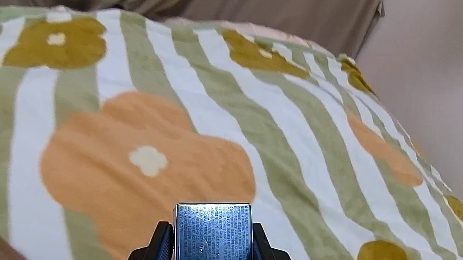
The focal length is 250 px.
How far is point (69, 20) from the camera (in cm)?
48.3
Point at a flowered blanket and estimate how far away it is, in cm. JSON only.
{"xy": [65, 128], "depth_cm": 29.8}
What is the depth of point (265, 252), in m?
0.092
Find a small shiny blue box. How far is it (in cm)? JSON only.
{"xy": [213, 236], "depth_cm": 10.0}
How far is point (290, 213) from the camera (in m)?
0.331
